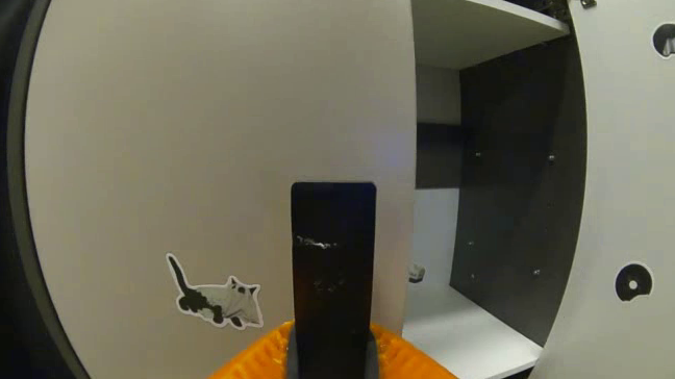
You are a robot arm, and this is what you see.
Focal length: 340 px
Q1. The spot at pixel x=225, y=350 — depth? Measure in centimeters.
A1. 20.0 cm

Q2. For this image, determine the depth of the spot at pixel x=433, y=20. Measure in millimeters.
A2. 295 mm

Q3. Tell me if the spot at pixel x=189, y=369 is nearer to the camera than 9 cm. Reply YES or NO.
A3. NO

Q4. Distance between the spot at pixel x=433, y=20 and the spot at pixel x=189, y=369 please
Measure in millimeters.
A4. 421 mm

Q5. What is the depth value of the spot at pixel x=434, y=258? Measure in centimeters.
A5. 54.1 cm

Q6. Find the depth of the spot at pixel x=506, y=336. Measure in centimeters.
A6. 36.4 cm

